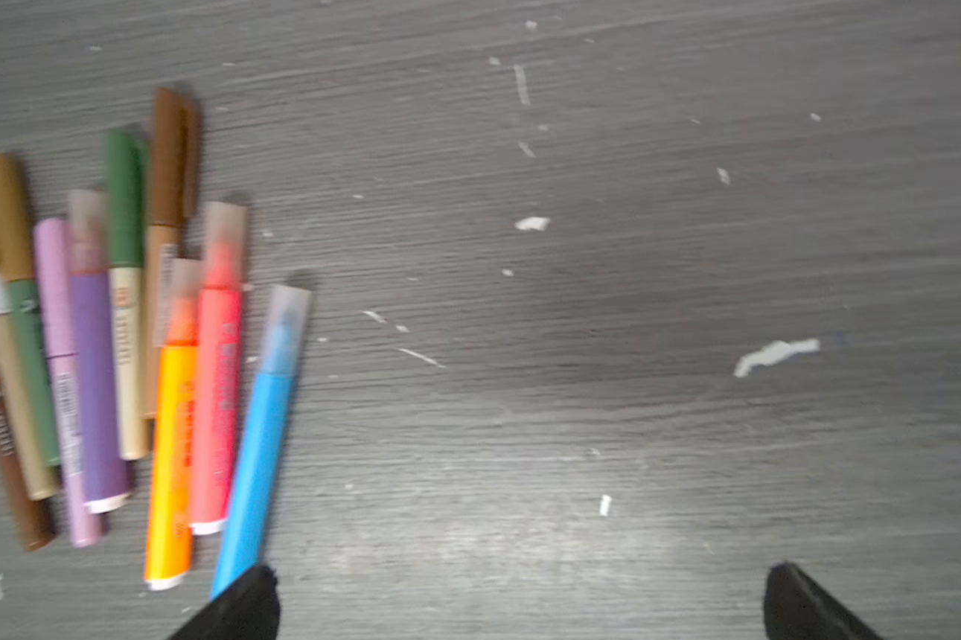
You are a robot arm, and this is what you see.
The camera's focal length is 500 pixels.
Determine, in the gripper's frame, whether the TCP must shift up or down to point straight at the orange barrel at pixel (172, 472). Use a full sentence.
For pointing at the orange barrel at pixel (172, 472), the required vertical shift in the end effector's frame is down.
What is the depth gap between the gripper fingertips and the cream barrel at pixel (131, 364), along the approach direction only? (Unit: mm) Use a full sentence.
The approach-axis offset between the TCP and the cream barrel at pixel (131, 364) is 122 mm.
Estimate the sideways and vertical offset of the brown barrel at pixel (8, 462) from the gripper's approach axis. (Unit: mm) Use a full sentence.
To center the brown barrel at pixel (8, 462) on the tool axis, the gripper moves 240 mm to the left and 73 mm down.
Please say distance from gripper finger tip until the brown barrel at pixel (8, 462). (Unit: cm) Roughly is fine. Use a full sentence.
From the fingertips, the distance to the brown barrel at pixel (8, 462) comes to 27 cm.
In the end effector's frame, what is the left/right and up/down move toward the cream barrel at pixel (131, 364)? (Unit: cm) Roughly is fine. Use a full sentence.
To center the cream barrel at pixel (131, 364) on the tool axis, the gripper moves 18 cm to the left and 3 cm down.
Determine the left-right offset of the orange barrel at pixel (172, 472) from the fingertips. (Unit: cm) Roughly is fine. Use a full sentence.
I need to move sideways to line up with the orange barrel at pixel (172, 472), and the move is 16 cm to the left.
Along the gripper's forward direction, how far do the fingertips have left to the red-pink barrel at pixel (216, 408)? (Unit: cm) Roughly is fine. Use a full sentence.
The forward distance from the fingertips along the gripper's axis to the red-pink barrel at pixel (216, 408) is 11 cm.
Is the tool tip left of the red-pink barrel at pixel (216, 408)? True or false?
false
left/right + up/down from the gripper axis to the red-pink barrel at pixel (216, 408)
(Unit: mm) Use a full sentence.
To center the red-pink barrel at pixel (216, 408) on the tool axis, the gripper moves 137 mm to the left and 45 mm down.
